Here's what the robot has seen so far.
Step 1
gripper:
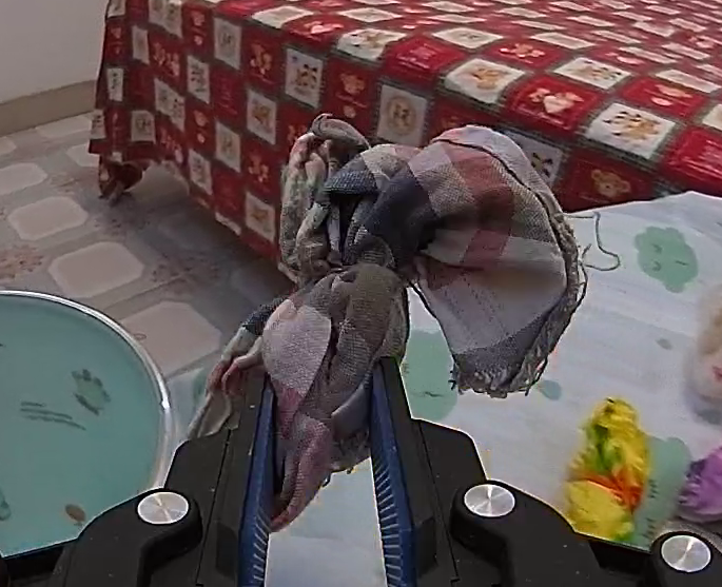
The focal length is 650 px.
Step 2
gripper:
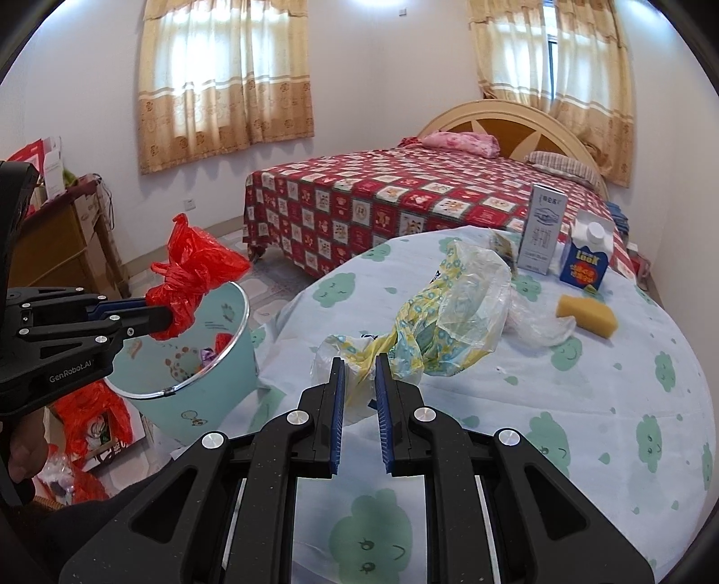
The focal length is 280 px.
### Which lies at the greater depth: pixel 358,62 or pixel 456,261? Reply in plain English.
Of the pair pixel 358,62 and pixel 456,261, the one farther out is pixel 358,62.

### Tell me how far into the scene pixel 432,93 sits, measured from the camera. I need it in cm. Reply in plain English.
From the look of it, pixel 432,93 is 218.1 cm from the camera.

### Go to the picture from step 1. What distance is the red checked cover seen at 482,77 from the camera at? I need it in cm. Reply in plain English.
The camera sees the red checked cover seen at 482,77 at a depth of 72.2 cm.

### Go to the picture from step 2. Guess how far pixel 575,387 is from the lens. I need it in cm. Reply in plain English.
Relative to the camera, pixel 575,387 sits at a depth of 18.9 cm.

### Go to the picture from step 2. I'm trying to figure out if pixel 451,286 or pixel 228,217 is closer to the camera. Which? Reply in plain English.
When pixel 451,286 and pixel 228,217 are compared by distance to the camera, the closer is pixel 451,286.

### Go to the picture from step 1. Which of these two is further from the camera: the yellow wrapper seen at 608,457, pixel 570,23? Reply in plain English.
As for the yellow wrapper seen at 608,457 and pixel 570,23, the farther away is pixel 570,23.

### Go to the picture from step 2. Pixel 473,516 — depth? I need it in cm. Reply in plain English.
Measured from the camera, pixel 473,516 is 3.9 cm away.

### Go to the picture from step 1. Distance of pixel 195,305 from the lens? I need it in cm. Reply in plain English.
The distance from the camera to pixel 195,305 is 129.9 cm.

